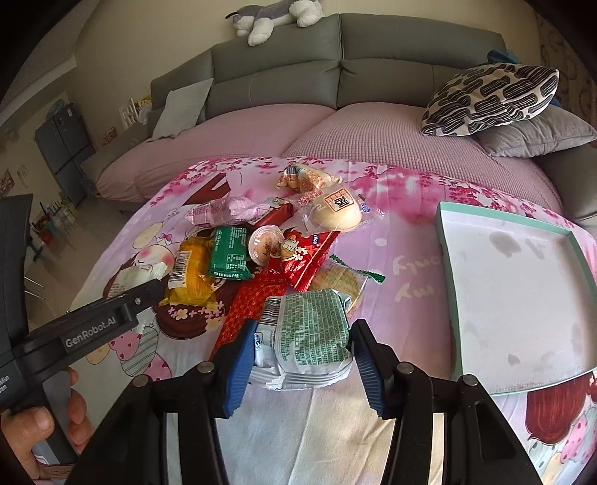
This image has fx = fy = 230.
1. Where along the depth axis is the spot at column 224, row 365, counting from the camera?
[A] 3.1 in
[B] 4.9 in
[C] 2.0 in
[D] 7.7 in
A
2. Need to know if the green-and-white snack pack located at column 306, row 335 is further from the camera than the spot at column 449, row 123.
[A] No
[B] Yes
A
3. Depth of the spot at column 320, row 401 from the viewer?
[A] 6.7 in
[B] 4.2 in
A
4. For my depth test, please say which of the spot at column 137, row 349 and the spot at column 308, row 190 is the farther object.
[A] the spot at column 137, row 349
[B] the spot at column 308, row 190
B
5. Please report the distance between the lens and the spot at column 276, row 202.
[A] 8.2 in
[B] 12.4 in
B
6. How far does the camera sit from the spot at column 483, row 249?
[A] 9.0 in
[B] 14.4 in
A
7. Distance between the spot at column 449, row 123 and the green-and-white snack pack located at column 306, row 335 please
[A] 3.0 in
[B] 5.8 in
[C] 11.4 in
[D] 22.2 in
D
